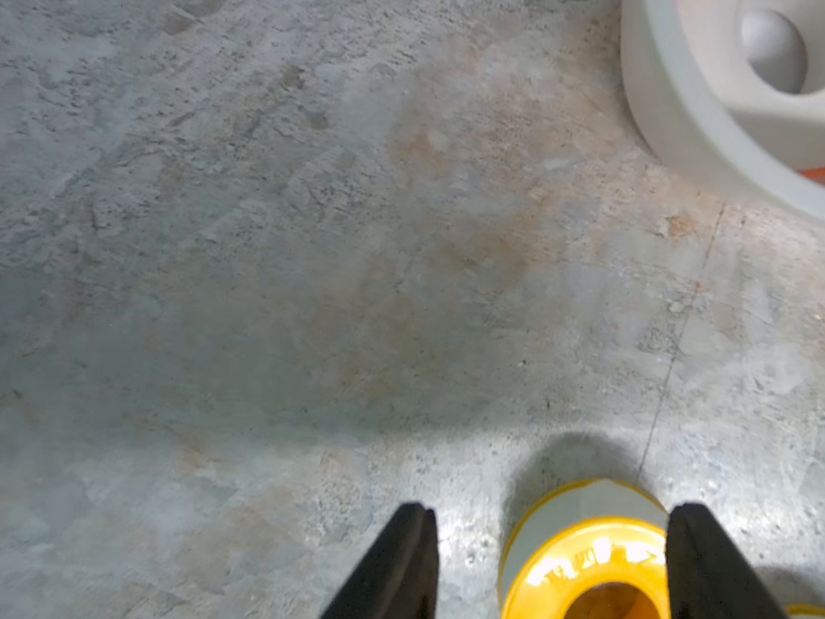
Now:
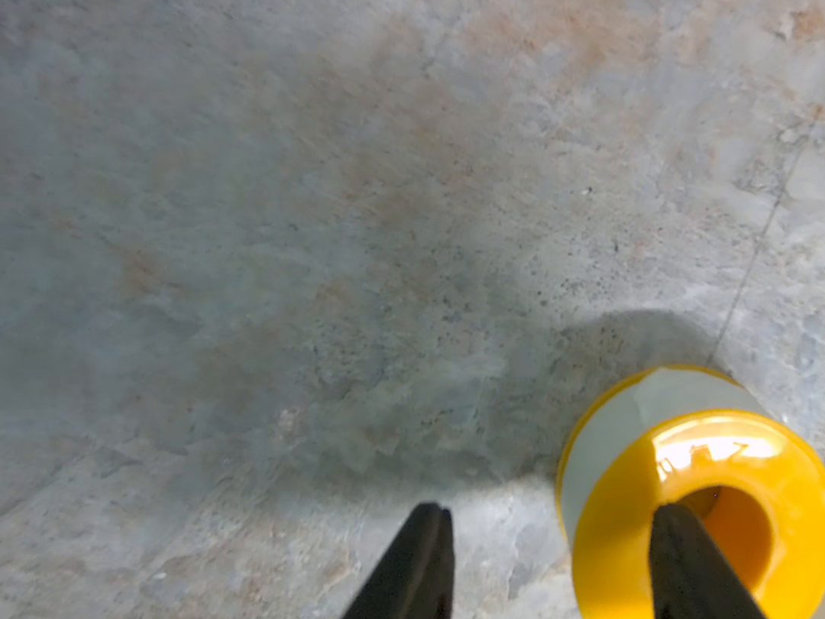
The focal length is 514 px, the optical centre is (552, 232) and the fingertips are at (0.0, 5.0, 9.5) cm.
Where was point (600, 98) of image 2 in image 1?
[526, 294]
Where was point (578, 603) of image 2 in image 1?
out of view
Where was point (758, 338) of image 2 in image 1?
[671, 469]
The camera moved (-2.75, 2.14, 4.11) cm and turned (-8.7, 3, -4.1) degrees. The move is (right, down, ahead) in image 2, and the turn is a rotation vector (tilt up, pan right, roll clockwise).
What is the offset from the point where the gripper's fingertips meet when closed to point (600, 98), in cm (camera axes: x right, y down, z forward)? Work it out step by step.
Same point in image 1: (526, 294)
Lens distortion: small, but non-square pixels can throw off triangulation
Depth by eye: about 11.8 cm
Right of the camera: about 1.1 cm
Down from the camera: about -2.9 cm
Offset = (right, down, depth) - fingertips = (1.1, -2.9, 11.8) - (0.0, 5.0, 9.5) = (1.1, -7.9, 2.3) cm
Is that point where the fingertips would close? no
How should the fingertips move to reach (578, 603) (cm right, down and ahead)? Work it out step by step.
Same point in image 1: out of view, so can't triangulate
Depth by eye: about 9.4 cm
Right of the camera: about 0.5 cm
Down from the camera: about 6.4 cm
Offset = (right, down, depth) - fingertips = (0.5, 6.4, 9.4) - (0.0, 5.0, 9.5) = (0.5, 1.4, -0.1) cm
Is that point where the fingertips would close? maybe
